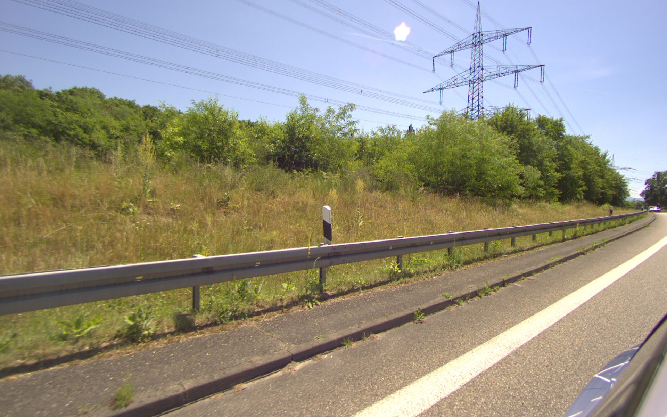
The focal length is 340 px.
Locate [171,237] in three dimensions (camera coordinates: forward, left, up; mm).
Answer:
(6817, 3123, -634)

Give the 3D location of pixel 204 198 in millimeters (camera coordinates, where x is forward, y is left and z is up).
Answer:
(8800, 3190, 151)

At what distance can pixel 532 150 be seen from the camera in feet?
108

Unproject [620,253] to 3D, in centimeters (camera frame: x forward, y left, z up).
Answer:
(1079, -911, -147)

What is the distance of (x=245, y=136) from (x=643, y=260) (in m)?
16.1

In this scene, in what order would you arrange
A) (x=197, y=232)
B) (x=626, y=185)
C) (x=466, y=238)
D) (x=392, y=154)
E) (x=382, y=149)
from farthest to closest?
1. (x=626, y=185)
2. (x=382, y=149)
3. (x=392, y=154)
4. (x=466, y=238)
5. (x=197, y=232)

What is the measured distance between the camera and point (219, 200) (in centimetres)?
943

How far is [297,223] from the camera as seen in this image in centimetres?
947

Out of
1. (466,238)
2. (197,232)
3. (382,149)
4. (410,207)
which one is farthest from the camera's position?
(382,149)

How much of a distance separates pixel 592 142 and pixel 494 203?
168 ft

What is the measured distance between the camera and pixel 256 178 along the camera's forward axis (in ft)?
38.2

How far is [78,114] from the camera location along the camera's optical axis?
43285 mm

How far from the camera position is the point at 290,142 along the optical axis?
57.6 feet

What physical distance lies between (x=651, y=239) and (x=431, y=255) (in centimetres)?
1351

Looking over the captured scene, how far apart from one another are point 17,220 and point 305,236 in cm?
576

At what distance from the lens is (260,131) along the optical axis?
18652 millimetres

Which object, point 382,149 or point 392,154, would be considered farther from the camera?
point 382,149

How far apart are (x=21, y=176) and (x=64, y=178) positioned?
2.68 ft

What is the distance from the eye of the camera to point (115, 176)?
29.6 feet

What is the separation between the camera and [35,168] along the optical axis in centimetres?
830

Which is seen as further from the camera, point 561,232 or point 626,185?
point 626,185

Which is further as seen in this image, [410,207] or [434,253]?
[410,207]

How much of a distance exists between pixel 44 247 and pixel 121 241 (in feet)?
4.02
